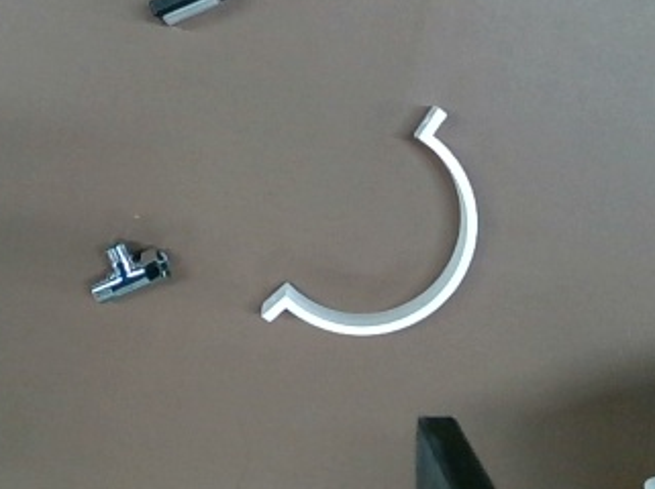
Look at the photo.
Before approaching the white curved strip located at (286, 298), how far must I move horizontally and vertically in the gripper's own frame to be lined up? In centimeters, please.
Right 4.5 centimeters / down 8.6 centimeters
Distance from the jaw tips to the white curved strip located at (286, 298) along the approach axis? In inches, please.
About 15.5 inches
